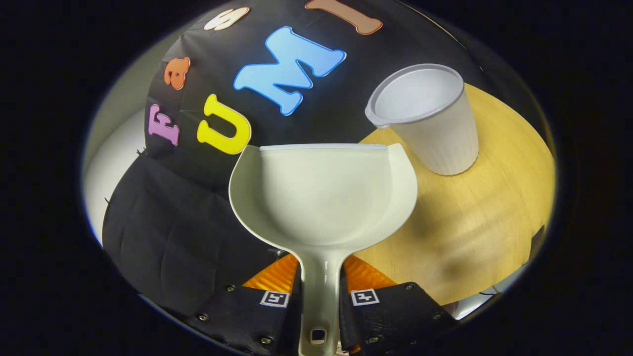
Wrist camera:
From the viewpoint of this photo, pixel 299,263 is 4.2 in away.
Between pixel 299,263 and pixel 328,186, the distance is 3.9 in.
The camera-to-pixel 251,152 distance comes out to 7.4 in.
